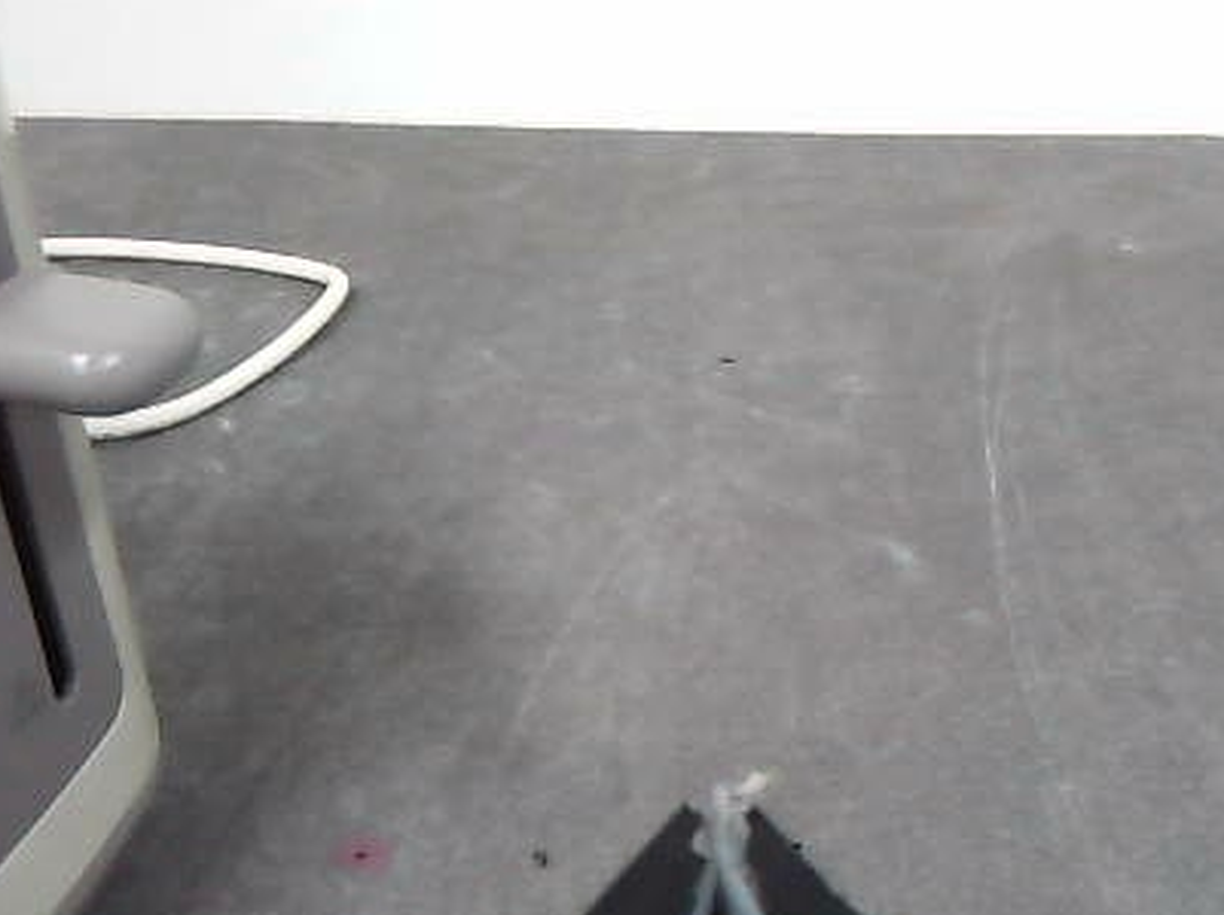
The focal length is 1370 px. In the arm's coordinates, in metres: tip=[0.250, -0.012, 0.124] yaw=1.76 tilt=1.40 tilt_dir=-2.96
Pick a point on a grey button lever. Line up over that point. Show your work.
Grey button lever: pixel (74, 340)
Where the gripper would land: below the image
Error right in the image ~ -0.096 m
Error up in the image ~ 0.086 m
Image right, in the arm's axes = (cos(yaw), sin(yaw)) = (cos(1.76), sin(1.76)) = (-0.188, 0.982)
Image up, in the arm's axes = (-sin(yaw), cos(yaw)) = (-0.982, -0.188)
Move = error right * image right + error up * image up = -0.096 * (-0.188, 0.982) + 0.086 * (-0.982, -0.188) = (-0.066, -0.110) m
New position = tip + move = (0.250, -0.012) + (-0.066, -0.110) = (0.184, -0.122) m
Length of the move = sqrt((-0.066)**2 + (-0.110)**2) = 0.128 m
Already lined up (within 0.02 m)? 0.128 >= 0.02, so no
